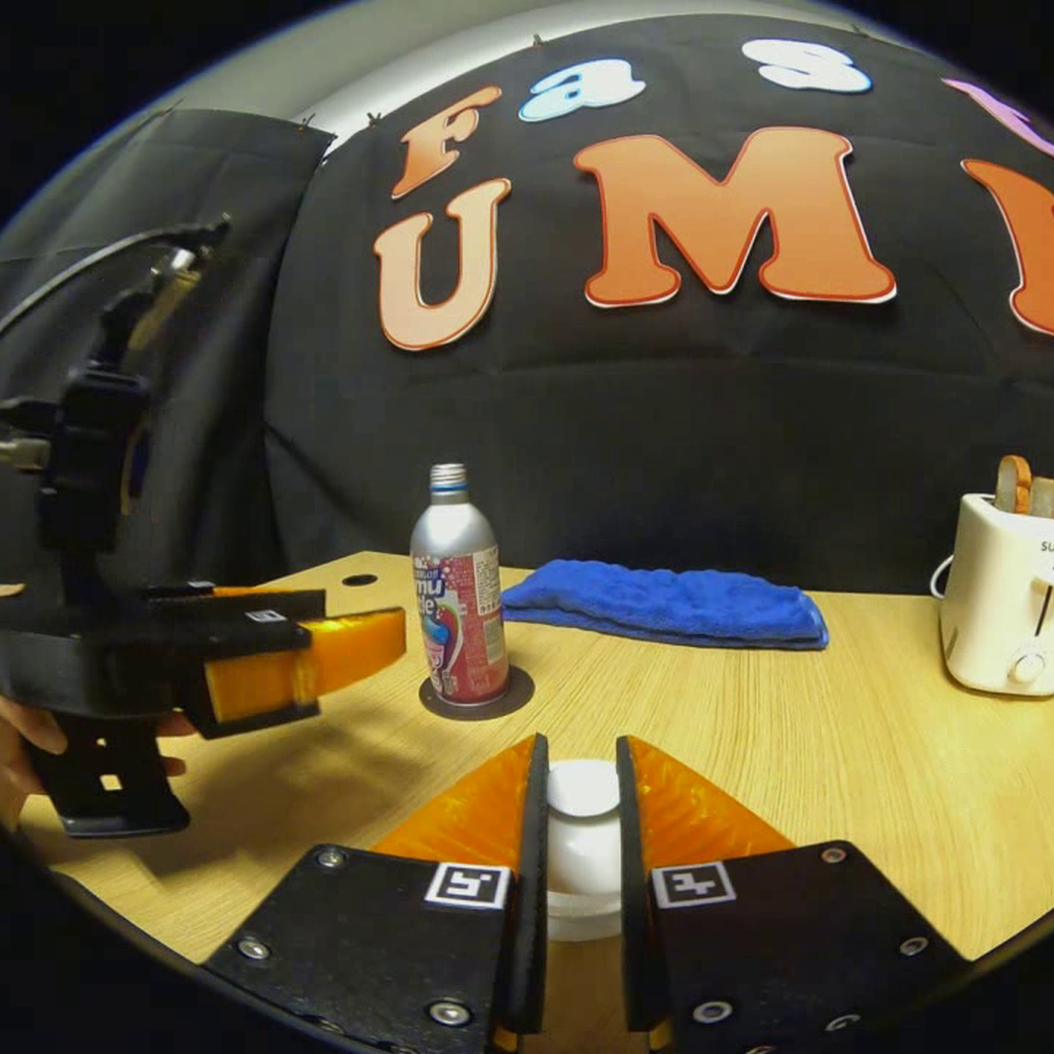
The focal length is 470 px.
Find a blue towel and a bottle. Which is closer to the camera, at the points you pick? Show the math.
Blue towel: pixel (712, 609), depth ≈ 47.1 cm
Bottle: pixel (451, 539), depth ≈ 29.5 cm
Depths: 29.5 < 47.1
Closer: bottle
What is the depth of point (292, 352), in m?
0.780
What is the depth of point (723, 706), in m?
0.332
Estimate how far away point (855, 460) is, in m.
0.460
